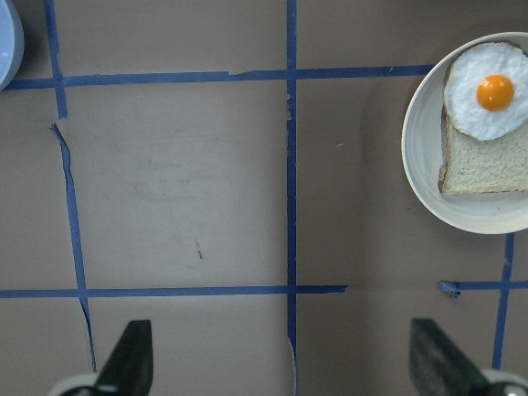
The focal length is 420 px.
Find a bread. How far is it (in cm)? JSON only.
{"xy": [499, 165], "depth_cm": 43.3}
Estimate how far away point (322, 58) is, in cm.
43.3
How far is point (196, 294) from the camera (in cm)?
49.3
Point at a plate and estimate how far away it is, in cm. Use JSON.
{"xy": [489, 213], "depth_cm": 45.5}
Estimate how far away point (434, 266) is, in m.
0.477
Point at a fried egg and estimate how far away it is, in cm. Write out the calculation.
Position in the image: (489, 94)
Opposite edges: (489, 43), (489, 139)
Size in the image = 139 - 43 = 96 px
Physical size ≈ 9.2 cm
Distance from the camera = focal length * physical size / size in the image = 420 * 9.2 / 96 = 40.2 cm
